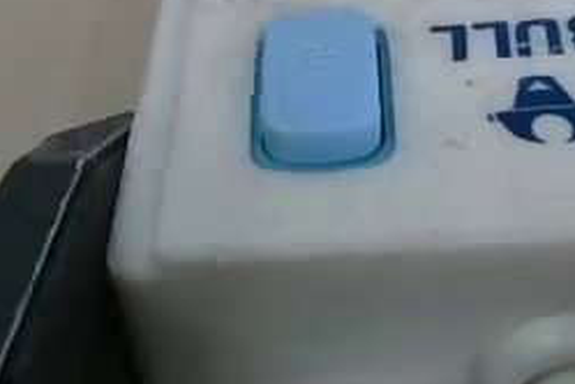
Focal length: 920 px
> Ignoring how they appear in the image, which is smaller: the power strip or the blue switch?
blue switch
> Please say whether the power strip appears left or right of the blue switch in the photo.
right
